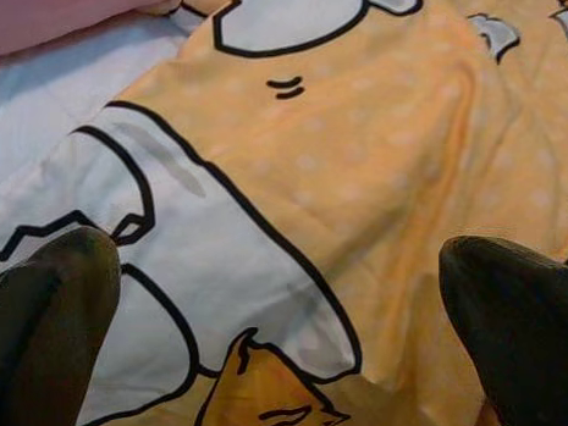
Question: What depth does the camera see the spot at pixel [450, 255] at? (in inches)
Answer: 4.1

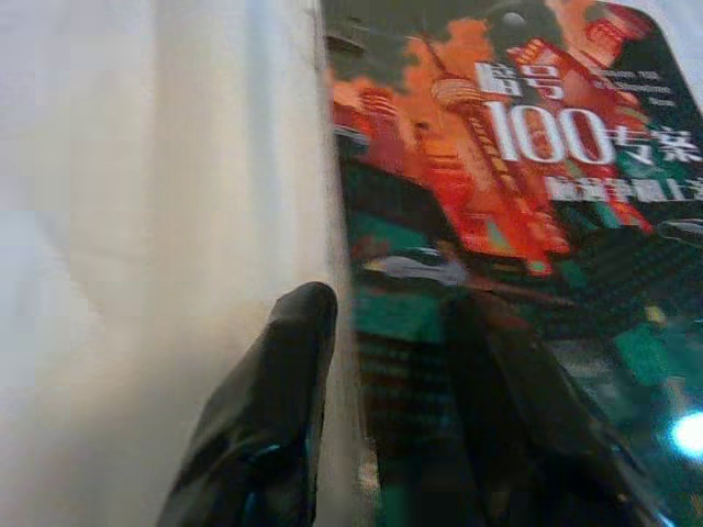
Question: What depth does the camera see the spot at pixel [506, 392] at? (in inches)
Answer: 2.5

